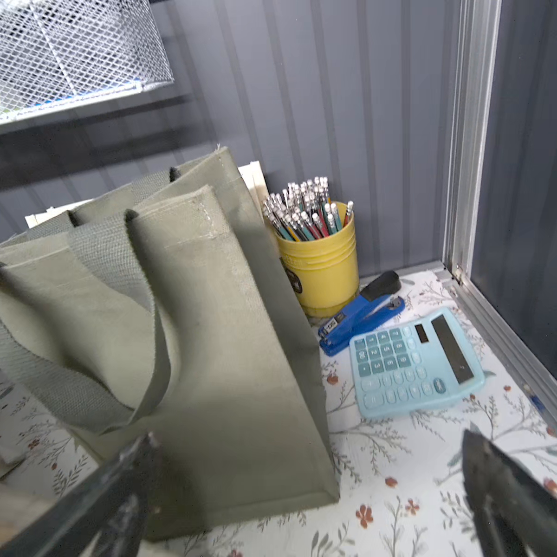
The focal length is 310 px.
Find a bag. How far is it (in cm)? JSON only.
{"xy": [135, 310], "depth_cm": 22.2}
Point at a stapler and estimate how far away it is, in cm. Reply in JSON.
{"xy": [373, 306], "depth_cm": 46.8}
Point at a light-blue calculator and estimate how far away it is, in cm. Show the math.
Pixel: (414, 362)
Endpoints: (355, 385), (472, 348)
Span in the image = √((472 - 355)² + (385 - 348)²) = 123 px
Real span ≈ 15.0 cm
Depth = focal length × real span / span in the image = 310 × 15.0 / 123 = 37.8 cm
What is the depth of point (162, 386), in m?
0.252
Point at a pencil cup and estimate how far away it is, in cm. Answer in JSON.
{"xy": [321, 262], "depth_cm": 42.1}
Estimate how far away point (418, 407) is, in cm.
35.8
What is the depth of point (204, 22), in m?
0.373
